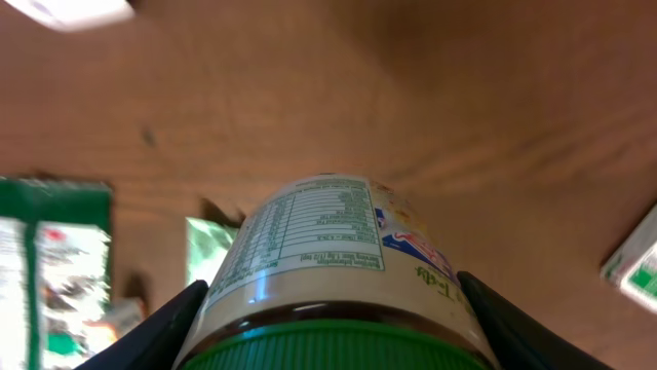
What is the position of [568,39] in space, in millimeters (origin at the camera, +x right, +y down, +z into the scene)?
(217, -129, 295)

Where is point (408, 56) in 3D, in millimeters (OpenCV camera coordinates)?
(76, -117, 306)

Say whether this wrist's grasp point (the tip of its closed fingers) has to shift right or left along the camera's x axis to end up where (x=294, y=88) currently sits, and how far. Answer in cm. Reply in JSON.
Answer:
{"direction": "left", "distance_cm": 3.0}

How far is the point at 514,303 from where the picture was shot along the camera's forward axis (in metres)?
0.319

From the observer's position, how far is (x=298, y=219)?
8.5cm

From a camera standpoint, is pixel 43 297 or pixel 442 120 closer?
pixel 442 120

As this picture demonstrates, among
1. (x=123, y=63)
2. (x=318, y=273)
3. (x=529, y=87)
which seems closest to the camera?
(x=318, y=273)

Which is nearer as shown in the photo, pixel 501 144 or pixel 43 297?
pixel 501 144

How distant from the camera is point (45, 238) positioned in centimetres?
33.3

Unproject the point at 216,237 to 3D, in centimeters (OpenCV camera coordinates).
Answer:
(-10.2, 5.1, 31.0)

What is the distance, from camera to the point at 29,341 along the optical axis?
0.346 meters

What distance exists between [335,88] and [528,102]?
0.177 m

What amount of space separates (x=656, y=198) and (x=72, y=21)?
57.6cm

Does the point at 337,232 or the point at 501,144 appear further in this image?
the point at 501,144

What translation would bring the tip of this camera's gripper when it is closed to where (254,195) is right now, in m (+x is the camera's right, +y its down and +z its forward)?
(-0.070, -0.023, 0.233)

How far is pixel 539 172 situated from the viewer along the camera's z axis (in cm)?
30.7

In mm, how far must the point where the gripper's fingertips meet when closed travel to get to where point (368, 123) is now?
240

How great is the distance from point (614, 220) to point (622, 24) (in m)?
0.175

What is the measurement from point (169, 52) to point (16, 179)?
0.681ft

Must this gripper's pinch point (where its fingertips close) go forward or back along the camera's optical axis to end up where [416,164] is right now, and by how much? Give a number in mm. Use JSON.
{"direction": "forward", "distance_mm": 219}

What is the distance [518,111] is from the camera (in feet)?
0.994

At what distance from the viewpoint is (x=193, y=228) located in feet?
1.042

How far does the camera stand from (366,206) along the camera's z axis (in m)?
0.089

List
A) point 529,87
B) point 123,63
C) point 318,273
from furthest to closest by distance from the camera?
point 123,63, point 529,87, point 318,273

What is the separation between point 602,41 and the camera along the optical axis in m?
0.293

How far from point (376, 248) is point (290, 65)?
274 millimetres

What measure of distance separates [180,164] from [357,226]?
294mm
